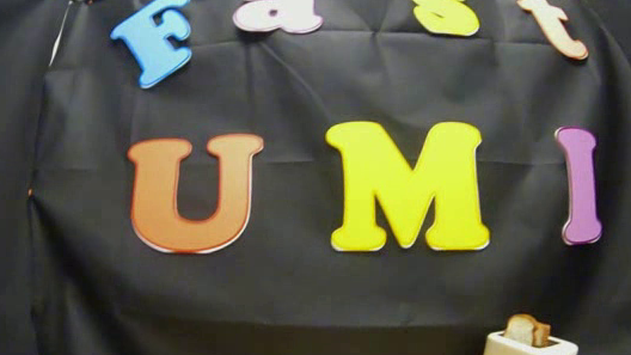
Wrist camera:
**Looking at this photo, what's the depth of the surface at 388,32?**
roughly 861 mm

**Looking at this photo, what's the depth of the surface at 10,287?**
roughly 676 mm

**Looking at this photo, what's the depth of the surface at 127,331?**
roughly 707 mm

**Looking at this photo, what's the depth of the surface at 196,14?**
roughly 955 mm

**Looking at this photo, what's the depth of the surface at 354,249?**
roughly 746 mm

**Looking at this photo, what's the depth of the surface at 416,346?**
roughly 700 mm

